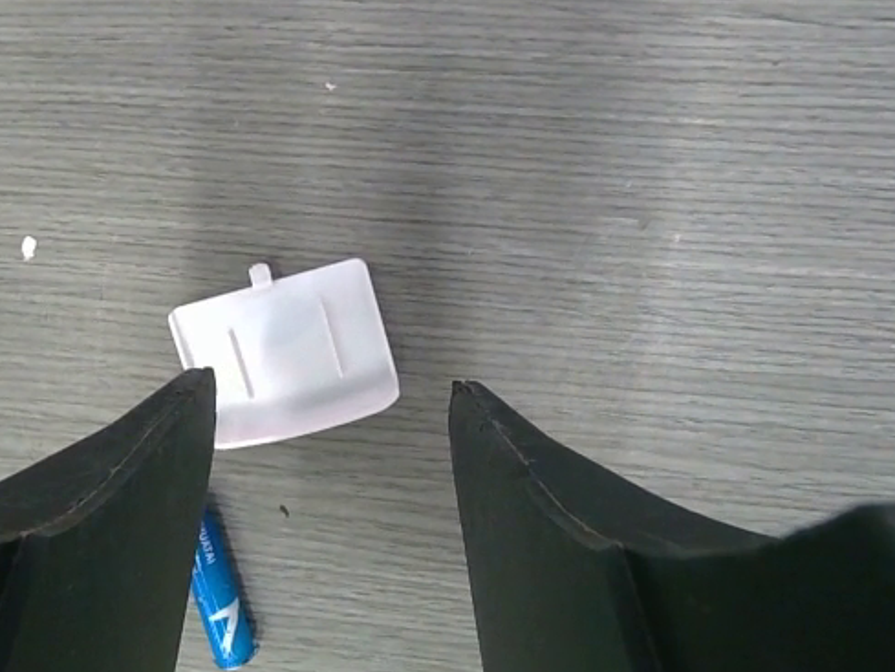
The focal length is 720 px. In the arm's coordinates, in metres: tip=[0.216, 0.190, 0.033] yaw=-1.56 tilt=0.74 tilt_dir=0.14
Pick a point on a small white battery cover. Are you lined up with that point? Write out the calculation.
Small white battery cover: pixel (288, 348)
Where the gripper would land if lowered straight down: (341, 370)
Offset right in the picture ≈ -0.012 m
Offset up in the picture ≈ 0.005 m
Picture right, in the arm's axes = (cos(yaw), sin(yaw)) = (cos(-1.56), sin(-1.56)) = (0.011, -1.000)
Picture up, in the arm's axes = (-sin(yaw), cos(yaw)) = (1.000, 0.011)
Move = offset right × picture right + offset up × picture up = -0.012 × (0.011, -1.000) + 0.005 × (1.000, 0.011) = (0.005, 0.012) m
Goal = tip + move = (0.216, 0.190) + (0.005, 0.012) = (0.221, 0.202) m
Length of the move = √(0.005² + 0.012²) = 0.013 m
Lined up (within 0.02 m)? 0.013 < 0.02, so yes
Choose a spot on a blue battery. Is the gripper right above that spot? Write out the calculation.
Blue battery: pixel (222, 592)
Where the gripper would land if lowered straight down: (341, 370)
Offset right in the picture ≈ -0.028 m
Offset up in the picture ≈ -0.055 m
Picture right, in the arm's axes = (cos(yaw), sin(yaw)) = (cos(-1.56), sin(-1.56)) = (0.011, -1.000)
Picture up, in the arm's axes = (-sin(yaw), cos(yaw)) = (1.000, 0.011)
Move = offset right × picture right + offset up × picture up = -0.028 × (0.011, -1.000) + (-0.055) × (1.000, 0.011) = (-0.055, 0.027) m
Goal = tip + move = (0.216, 0.190) + (-0.055, 0.027) = (0.161, 0.217) m
Length of the move = √((-0.055)² + 0.027²) = 0.061 m
Lined up (within 0.02 m)? 0.061 ≥ 0.02, so no
